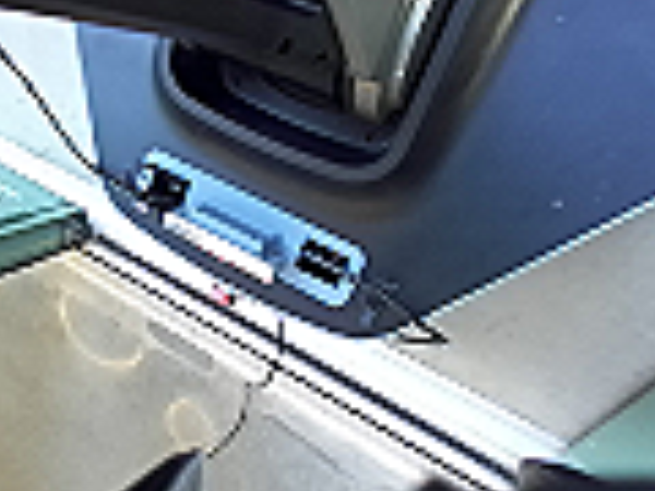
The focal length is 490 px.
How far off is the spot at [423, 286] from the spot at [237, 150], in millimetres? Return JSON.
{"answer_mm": 184}
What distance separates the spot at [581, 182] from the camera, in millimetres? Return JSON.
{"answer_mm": 332}
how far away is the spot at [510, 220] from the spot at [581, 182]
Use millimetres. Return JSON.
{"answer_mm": 49}
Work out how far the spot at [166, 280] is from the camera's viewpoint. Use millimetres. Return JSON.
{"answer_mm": 879}
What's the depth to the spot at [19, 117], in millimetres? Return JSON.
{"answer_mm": 908}
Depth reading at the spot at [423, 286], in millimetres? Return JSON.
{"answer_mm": 372}
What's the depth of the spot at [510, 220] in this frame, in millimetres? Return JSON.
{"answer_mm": 347}
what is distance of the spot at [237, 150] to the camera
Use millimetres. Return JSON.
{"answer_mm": 401}
